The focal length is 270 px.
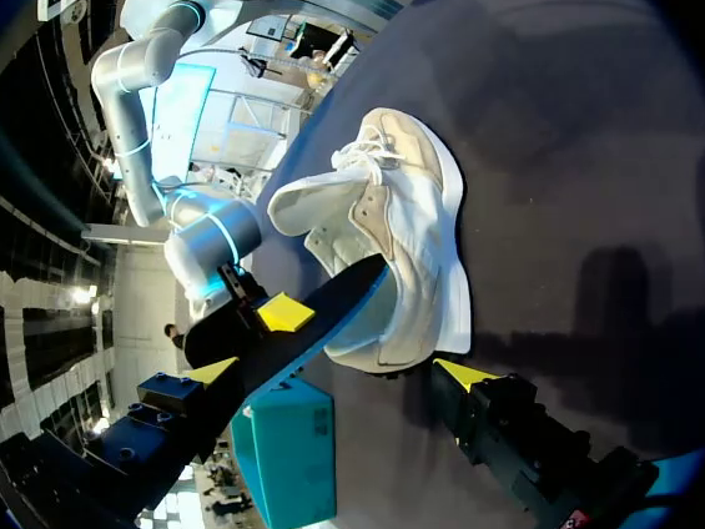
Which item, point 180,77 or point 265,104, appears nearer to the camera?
point 180,77

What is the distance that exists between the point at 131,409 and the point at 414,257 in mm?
185

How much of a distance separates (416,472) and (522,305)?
226mm

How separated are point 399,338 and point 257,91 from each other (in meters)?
3.815

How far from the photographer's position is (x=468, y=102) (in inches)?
8.71

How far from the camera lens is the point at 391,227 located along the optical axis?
0.621 feet

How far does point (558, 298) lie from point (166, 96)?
2.412 metres

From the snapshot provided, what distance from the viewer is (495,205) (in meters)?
0.203

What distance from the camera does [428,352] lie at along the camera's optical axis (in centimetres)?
19.6

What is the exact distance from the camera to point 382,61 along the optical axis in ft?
1.149

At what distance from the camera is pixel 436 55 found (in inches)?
9.93

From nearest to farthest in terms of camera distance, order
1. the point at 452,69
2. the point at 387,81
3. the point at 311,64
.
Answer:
the point at 452,69 → the point at 387,81 → the point at 311,64

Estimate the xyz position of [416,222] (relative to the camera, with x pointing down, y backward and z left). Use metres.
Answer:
(-0.033, -0.201, -0.050)

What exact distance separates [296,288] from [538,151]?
20.37 inches

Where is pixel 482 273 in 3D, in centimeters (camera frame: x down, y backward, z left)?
(0.8, -21.2, -11.4)

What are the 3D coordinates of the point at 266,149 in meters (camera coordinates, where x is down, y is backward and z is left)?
(-1.819, -3.707, 1.331)

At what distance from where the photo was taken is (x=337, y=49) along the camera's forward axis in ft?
5.457

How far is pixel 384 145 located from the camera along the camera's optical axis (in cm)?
23.3

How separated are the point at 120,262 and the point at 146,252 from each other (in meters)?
0.940

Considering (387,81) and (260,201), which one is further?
(260,201)

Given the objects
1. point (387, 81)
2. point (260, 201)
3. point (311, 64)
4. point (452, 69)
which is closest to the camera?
point (452, 69)

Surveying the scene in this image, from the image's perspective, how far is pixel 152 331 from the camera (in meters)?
5.826

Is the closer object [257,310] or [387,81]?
[257,310]
